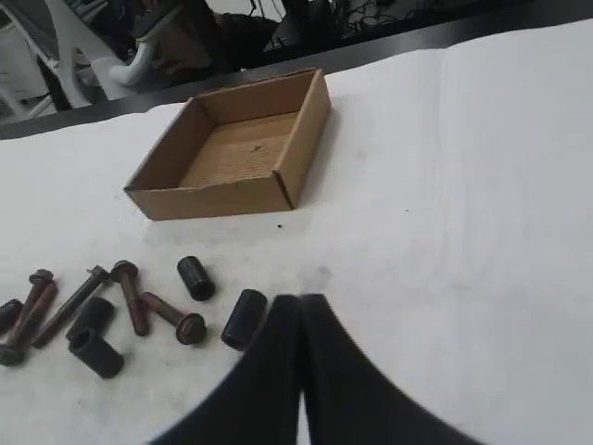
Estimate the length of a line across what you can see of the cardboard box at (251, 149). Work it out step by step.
Actual span ≈ 17.5 cm
Opposite edges: (132, 177), (321, 134)
Span in pixels = √((321 - 132)² + (177 - 134)²) = 194 px
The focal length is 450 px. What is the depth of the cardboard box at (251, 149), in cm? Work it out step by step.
Distance = focal length × actual span / span in pixels = 450 × 17.5 / 194 = 40.6 cm
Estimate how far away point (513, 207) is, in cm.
29.1
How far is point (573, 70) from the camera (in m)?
0.38
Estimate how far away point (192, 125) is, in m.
0.49
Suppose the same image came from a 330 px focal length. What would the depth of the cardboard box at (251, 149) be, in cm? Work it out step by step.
Distance = focal length × actual span / span in pixels = 330 × 17.5 / 194 = 29.8 cm
